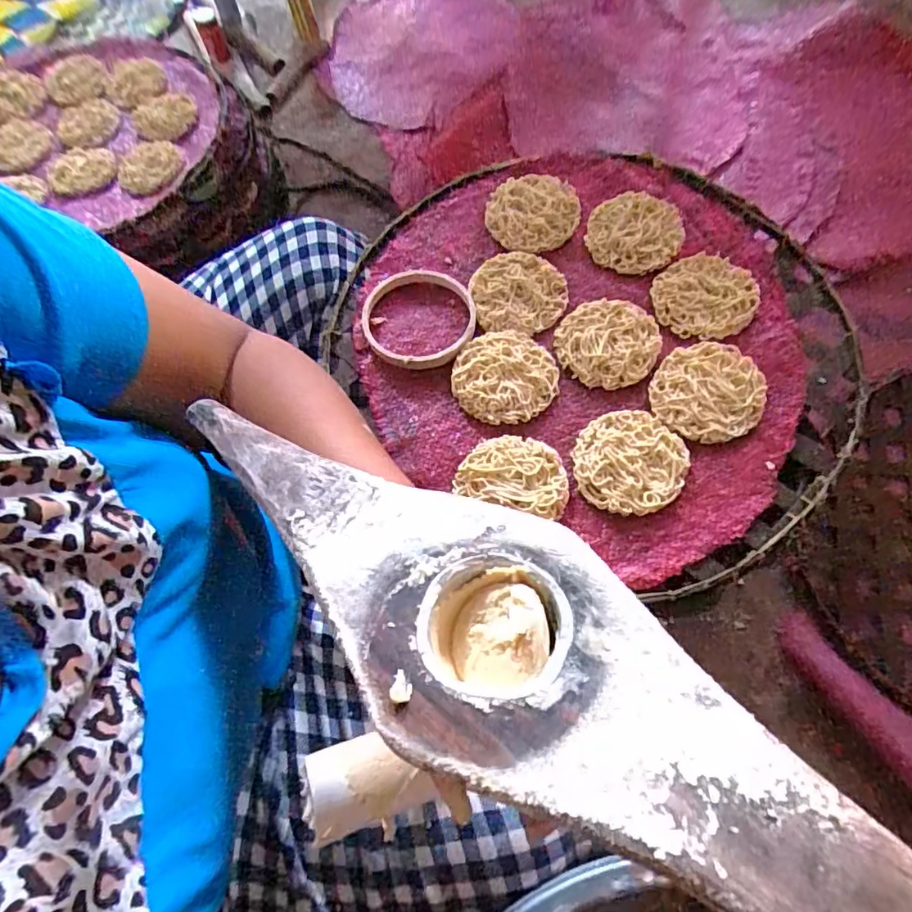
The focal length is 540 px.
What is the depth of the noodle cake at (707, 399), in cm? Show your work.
Opposite edges: (648, 392), (767, 392)
Actual span ≈ 8.4 cm
Span in the image = 767 − 648 = 119 px
Depth = focal length × actual span ÷ span in the image = 540 × 8.4 ÷ 119 = 38.1 cm
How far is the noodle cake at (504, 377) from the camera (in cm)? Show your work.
Opposite edges: (450, 377), (559, 377)
Actual span ≈ 8.1 cm
Span in the image = 559 − 450 = 109 px
Depth = focal length × actual span ÷ span in the image = 540 × 8.1 ÷ 109 = 40.1 cm
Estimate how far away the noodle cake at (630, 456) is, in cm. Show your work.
Opposite edges: (572, 463), (690, 463)
Actual span ≈ 8.2 cm
Span in the image = 690 − 572 = 118 px
Depth = focal length × actual span ÷ span in the image = 540 × 8.2 ÷ 118 = 37.5 cm
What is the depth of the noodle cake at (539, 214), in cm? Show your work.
Opposite edges: (484, 214), (580, 214)
Actual span ≈ 8.1 cm
Span in the image = 580 − 484 = 96 px
Depth = focal length × actual span ÷ span in the image = 540 × 8.1 ÷ 96 = 45.6 cm
